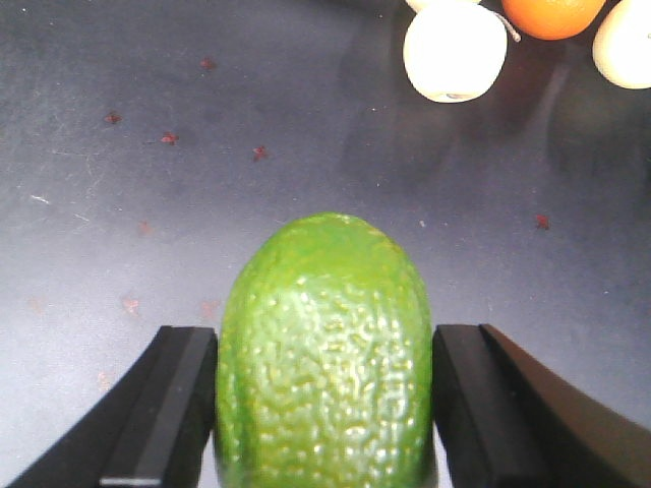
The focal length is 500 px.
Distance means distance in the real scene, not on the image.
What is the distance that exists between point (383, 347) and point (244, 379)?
0.028 metres

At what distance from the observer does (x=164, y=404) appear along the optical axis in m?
0.086

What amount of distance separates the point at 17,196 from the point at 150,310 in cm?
13.3

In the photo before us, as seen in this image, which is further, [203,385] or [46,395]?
[46,395]

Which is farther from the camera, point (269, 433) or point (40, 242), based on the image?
point (40, 242)

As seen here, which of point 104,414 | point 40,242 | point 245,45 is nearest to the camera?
point 104,414

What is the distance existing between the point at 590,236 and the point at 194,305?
32.7 cm

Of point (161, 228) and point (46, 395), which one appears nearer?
point (46, 395)

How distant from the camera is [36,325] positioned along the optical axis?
34.7cm

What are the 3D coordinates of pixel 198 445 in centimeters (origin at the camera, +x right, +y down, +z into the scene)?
(-2.4, 4.1, 9.4)

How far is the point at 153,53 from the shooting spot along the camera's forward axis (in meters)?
0.429

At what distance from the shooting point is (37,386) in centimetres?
33.5

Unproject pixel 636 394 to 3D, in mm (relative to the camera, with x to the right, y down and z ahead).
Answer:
(237, 128, 384)

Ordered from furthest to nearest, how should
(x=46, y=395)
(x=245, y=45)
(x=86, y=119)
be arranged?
1. (x=245, y=45)
2. (x=86, y=119)
3. (x=46, y=395)

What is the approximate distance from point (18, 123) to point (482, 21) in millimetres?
369

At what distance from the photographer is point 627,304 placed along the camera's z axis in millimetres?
407

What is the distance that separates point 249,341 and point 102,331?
11.48 inches

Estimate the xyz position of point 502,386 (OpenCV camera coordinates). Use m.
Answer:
(0.033, 0.029, 0.093)

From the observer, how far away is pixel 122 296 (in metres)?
0.360

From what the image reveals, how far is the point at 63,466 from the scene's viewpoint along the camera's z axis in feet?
0.234

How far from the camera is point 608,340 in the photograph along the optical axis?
396 mm

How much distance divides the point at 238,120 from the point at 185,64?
0.069 metres

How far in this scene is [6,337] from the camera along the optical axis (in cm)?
34.2
